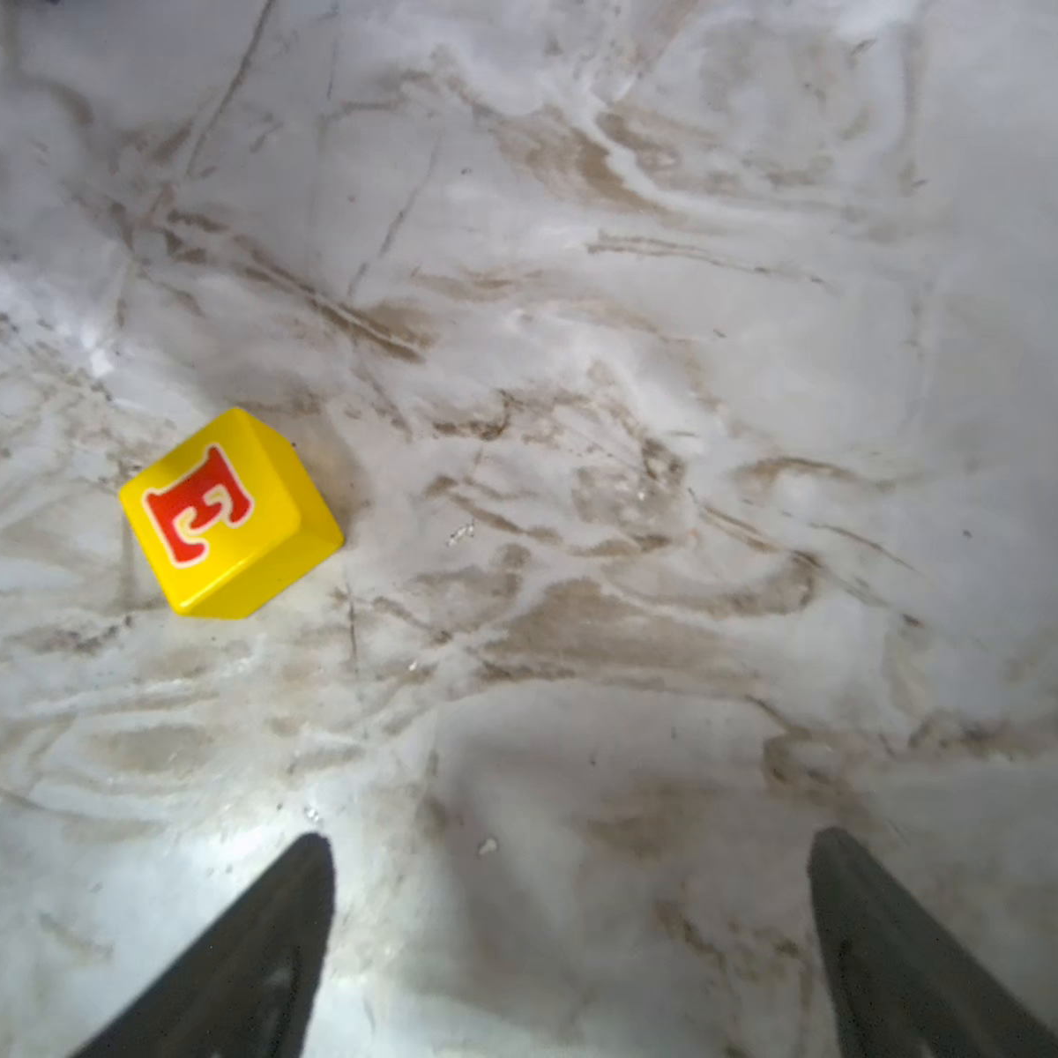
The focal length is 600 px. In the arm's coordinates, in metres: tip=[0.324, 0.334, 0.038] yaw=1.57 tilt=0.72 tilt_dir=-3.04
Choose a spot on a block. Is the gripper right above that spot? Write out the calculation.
Block: pixel (230, 519)
Spot straight below the gripper: (587, 832)
Offset right in the image ~ -0.066 m
Offset up in the image ~ 0.054 m
Image right, in the arm's axes = (cos(yaw), sin(yaw)) = (cos(1.57), sin(1.57)) = (0.001, 1.000)
Image up, in the arm's axes = (-sin(yaw), cos(yaw)) = (-1.000, 0.001)
Move = offset right * image right + offset up * image up = -0.066 * (0.001, 1.000) + 0.054 * (-1.000, 0.001) = (-0.054, -0.066) m
Goal = tip + move = (0.324, 0.334) + (-0.054, -0.066) = (0.270, 0.268) m
Distance to move = sqrt((-0.054)**2 + (-0.066)**2) = 0.085 m
Lined up (within 0.02 m)? 0.085 >= 0.02, so no
